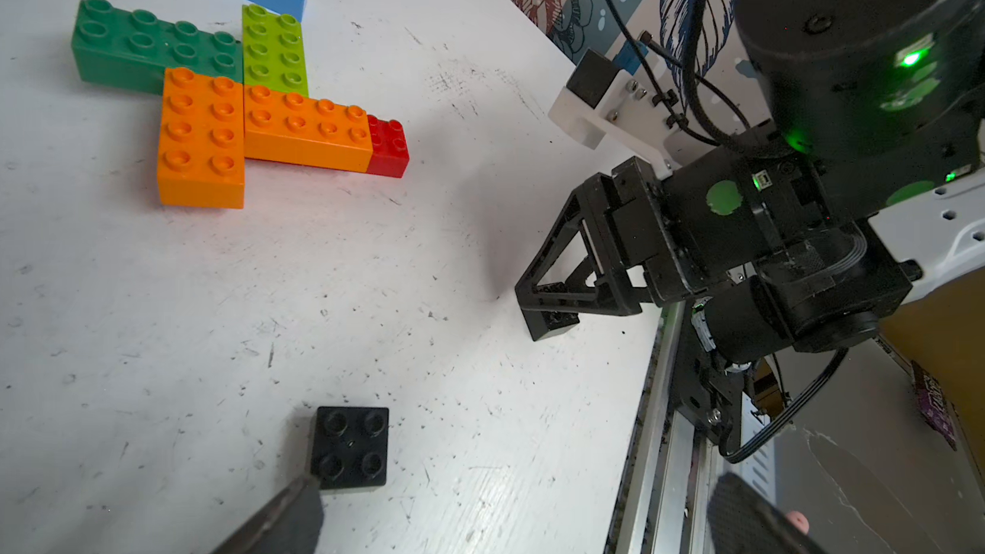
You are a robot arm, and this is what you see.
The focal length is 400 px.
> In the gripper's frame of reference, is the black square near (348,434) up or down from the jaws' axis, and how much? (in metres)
In the gripper frame, the vertical correction needed to align with the black square near (348,434) is 0.053 metres down.
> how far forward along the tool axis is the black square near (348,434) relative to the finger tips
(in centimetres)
The black square near (348,434): 6.3 centimetres.
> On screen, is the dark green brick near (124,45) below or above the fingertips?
The dark green brick near (124,45) appears above the fingertips in the picture.
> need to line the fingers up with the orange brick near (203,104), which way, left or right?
I'm going with left.
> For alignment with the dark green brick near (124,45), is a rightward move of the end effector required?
Nope.
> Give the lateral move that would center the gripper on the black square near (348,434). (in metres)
Roughly 0.073 metres to the left for the black square near (348,434).
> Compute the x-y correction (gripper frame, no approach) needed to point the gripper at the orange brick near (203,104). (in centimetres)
Aligning the claw with the orange brick near (203,104) in the end effector's frame takes 15.4 centimetres to the left and 6.6 centimetres up.
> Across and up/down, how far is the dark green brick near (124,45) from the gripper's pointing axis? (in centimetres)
In the gripper's own frame, pointing the fingers straight at the dark green brick near (124,45) calls for a shift of 18.8 centimetres to the left and 9.0 centimetres up.
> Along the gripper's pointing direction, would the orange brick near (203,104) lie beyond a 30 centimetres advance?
Nope.
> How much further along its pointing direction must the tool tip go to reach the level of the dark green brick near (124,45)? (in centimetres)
That'd be 15.3 centimetres.
